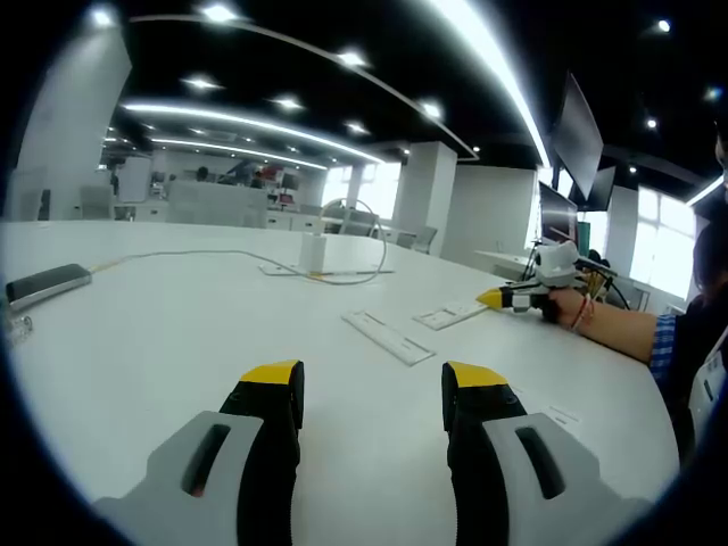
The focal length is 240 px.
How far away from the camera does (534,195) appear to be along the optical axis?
10.979ft

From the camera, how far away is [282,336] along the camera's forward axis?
20.7cm

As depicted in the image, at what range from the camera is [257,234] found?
31.22 inches

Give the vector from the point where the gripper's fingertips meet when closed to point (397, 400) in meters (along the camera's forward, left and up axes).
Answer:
(0.025, -0.020, -0.042)

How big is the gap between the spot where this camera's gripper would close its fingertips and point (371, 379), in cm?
5.8

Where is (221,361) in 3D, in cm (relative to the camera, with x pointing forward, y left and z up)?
(14.7, 11.4, -7.1)

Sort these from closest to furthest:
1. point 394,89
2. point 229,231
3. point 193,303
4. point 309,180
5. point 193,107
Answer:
1. point 193,303
2. point 229,231
3. point 394,89
4. point 193,107
5. point 309,180

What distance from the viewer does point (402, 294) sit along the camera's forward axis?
40.7cm

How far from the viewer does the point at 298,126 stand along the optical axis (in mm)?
4123

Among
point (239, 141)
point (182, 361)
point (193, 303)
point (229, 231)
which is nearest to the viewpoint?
point (182, 361)

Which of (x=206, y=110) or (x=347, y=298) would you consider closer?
(x=347, y=298)

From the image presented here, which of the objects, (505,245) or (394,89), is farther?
(505,245)

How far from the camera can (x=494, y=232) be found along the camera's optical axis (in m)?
3.905

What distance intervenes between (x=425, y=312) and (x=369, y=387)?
0.628 feet

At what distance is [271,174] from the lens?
15.552 ft

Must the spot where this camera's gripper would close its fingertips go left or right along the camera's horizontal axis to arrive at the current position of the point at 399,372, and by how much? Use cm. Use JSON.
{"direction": "right", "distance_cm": 2.5}

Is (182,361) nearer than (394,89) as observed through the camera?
Yes

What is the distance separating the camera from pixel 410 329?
27.1cm

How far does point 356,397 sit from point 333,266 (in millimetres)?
391

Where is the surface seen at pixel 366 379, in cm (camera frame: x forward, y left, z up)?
(17.0, 0.4, -8.5)

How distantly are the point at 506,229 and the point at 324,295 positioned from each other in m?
4.232

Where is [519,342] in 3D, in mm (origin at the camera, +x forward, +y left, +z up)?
(264, -193, -100)

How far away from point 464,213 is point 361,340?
4624 millimetres

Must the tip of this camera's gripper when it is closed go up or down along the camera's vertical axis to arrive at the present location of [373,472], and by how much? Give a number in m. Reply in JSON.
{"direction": "down", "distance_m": 0.052}

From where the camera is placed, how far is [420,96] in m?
2.633

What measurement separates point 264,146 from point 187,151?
191.5cm

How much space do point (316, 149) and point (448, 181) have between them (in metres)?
3.177
